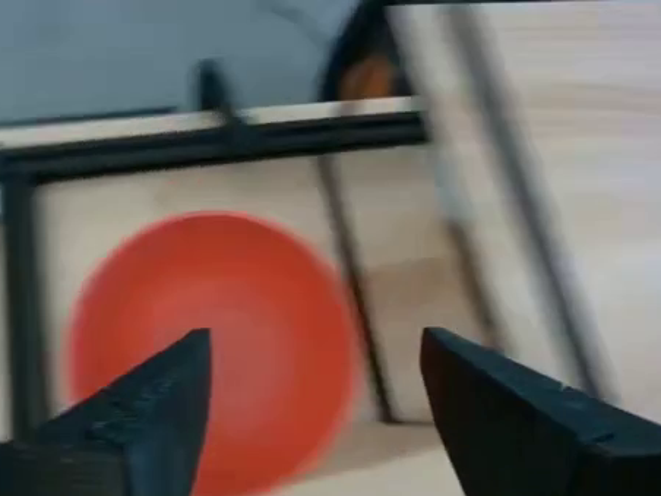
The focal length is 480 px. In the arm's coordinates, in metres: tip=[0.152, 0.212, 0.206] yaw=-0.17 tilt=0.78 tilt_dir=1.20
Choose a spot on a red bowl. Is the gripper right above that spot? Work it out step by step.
Red bowl: at (214, 271)
Going straight down, the gripper lands at: (231, 427)
Offset right in the image ≈ -0.015 m
Offset up in the image ≈ 0.098 m
Image right, in the arm's axes = (cos(yaw), sin(yaw)) = (cos(-0.17), sin(-0.17)) = (0.986, -0.169)
Image up, in the arm's axes = (-sin(yaw), cos(yaw)) = (0.169, 0.986)
Move = offset right × image right + offset up × image up = -0.015 × (0.986, -0.169) + 0.098 × (0.169, 0.986) = (0.002, 0.099) m
New position = tip + move = (0.152, 0.212) + (0.002, 0.099) = (0.154, 0.311) m
Length of the move = √(0.002² + 0.099²) = 0.099 m
Lined up (within 0.02 m)? 0.099 ≥ 0.02, so no
